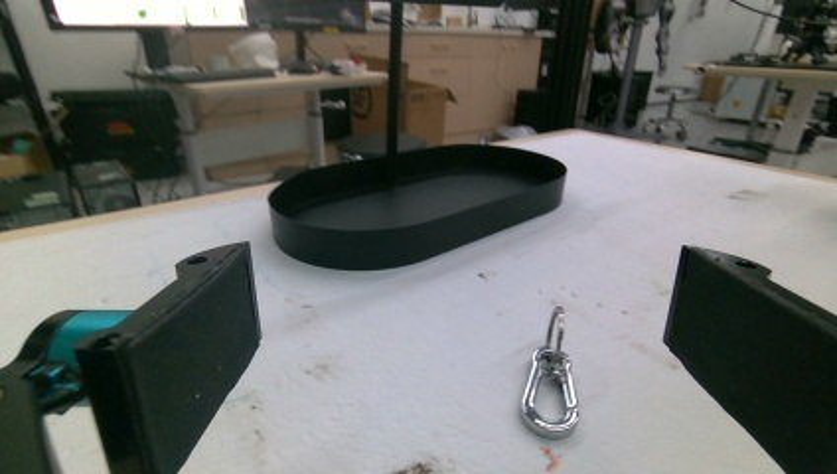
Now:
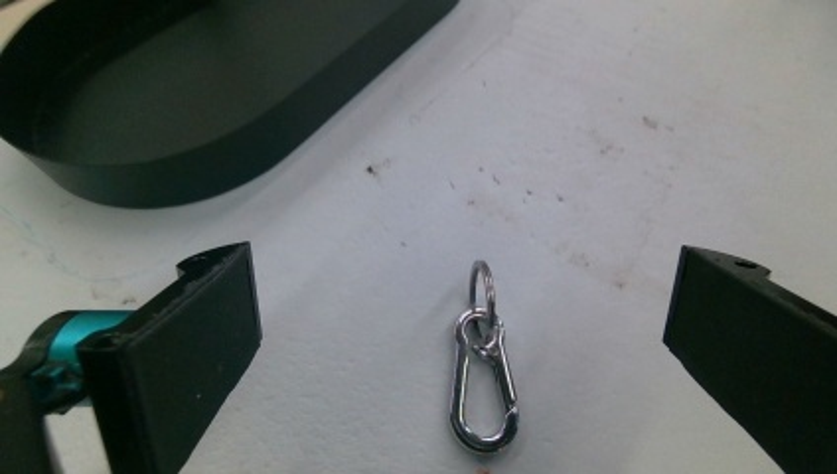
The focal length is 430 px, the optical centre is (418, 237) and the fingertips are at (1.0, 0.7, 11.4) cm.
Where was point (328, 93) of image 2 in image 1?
[460, 230]
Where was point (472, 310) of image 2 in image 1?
[546, 352]
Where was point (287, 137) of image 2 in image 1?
[428, 246]
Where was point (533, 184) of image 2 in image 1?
[603, 301]
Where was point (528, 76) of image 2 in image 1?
[604, 248]
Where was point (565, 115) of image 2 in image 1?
[632, 271]
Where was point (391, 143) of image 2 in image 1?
[498, 265]
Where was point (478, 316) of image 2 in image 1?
[551, 352]
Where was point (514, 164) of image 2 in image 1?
[589, 289]
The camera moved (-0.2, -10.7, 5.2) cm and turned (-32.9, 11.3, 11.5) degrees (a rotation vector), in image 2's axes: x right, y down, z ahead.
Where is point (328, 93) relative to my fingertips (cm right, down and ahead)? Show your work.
Same point in image 1: (460, 230)
Lens distortion: small
Corrected for the turn = (460, 230) rotated by (32.9, -11.3, -11.5) degrees = (341, -51)
Disparity in y = -51 − 93 = -144 px
Pixels from centre = -51 − 237 = -288 px
Depth = (focal length × move down − pixels from centre × move ahead) ÷ disparity = (430 × (-10.7) − (-288) × 5.2) ÷ (-144) = (-4601 − (-1497.6)) ÷ (-144) = -3103.4 ÷ (-144) = 21.6 cm
Right of the camera = (x − centre x) × depth ÷ focal length = (328 − 418) × 21.6 ÷ 430 = -4.5 cm
Down from the camera = (y − centre y) × depth ÷ focal length = (93 − 237) × 21.6 ÷ 430 = -7.2 cm
Offset = (right, down, depth) − fingertips = (-4.5, -7.2, 21.6) − (1.0, 0.7, 11.4) = (-5.5, -7.9, 10.2) cm
If I closed now, would that point be between the fingertips? no
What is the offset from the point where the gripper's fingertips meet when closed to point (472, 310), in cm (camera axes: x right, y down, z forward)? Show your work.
Same point in image 1: (546, 352)
Lens distortion: small
Corrected for the turn = (546, 352) rotated by (32.9, -11.3, -11.5) degrees = (453, 80)
Disparity in y = 80 − 310 = -230 px
Pixels from centre = 80 − 237 = -157 px
Depth = (focal length × move down − pixels from centre × move ahead) ÷ disparity = (430 × (-10.7) − (-157) × 5.2) ÷ (-230) = (-4601 − (-816.4)) ÷ (-230) = -3784.6 ÷ (-230) = 16.5 cm
Right of the camera = (x − centre x) × depth ÷ focal length = (472 − 418) × 16.5 ÷ 430 = 2.1 cm
Down from the camera = (y − centre y) × depth ÷ focal length = (310 − 237) × 16.5 ÷ 430 = 2.8 cm
Offset = (right, down, depth) − fingertips = (2.1, 2.8, 16.5) − (1.0, 0.7, 11.4) = (1.1, 2.1, 5.1) cm
If I closed now, would that point be between the fingertips? no
